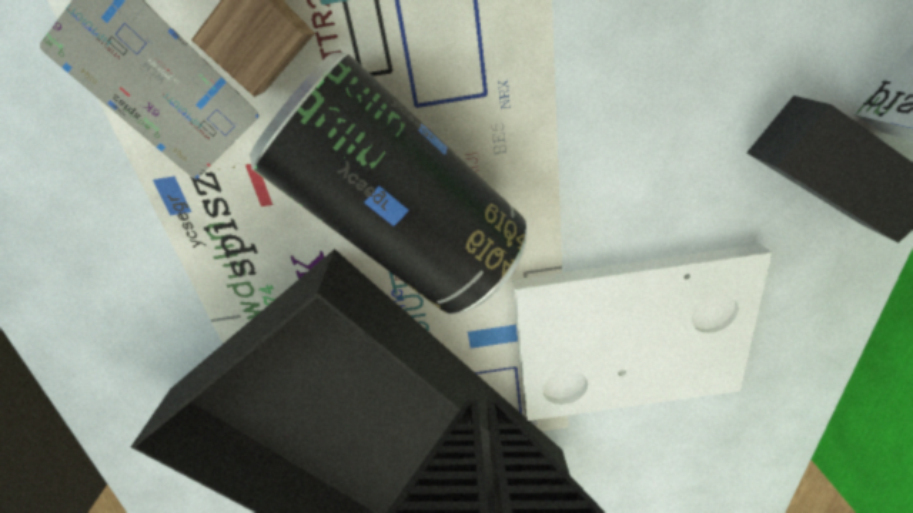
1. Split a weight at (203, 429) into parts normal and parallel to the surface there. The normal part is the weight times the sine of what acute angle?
about 0 deg
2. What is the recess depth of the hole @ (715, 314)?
about 0.4 cm
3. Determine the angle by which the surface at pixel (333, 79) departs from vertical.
about 38 deg
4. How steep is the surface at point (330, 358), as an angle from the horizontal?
about 0 deg
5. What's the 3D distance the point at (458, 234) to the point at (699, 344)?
about 20.7 cm
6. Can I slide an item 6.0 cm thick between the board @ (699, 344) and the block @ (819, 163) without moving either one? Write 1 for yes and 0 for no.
0
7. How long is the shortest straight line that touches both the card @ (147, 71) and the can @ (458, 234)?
about 1.8 cm
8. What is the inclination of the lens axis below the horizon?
about 61 deg
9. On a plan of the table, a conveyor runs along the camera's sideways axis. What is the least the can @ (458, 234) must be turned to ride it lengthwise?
about 44 deg
